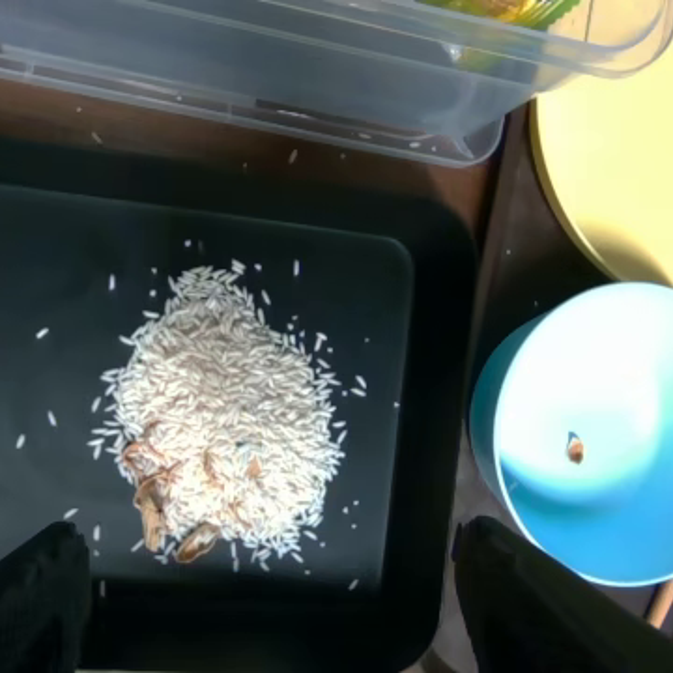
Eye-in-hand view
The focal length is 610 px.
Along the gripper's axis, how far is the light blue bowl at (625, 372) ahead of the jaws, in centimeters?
About 17 centimeters
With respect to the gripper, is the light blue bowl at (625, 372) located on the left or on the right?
Right
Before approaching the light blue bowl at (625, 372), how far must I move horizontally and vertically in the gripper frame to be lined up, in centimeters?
Right: 17 centimeters, down: 6 centimeters
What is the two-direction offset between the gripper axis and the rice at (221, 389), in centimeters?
Left: 2 centimeters, down: 6 centimeters
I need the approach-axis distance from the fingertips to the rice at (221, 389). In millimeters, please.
About 144 millimeters
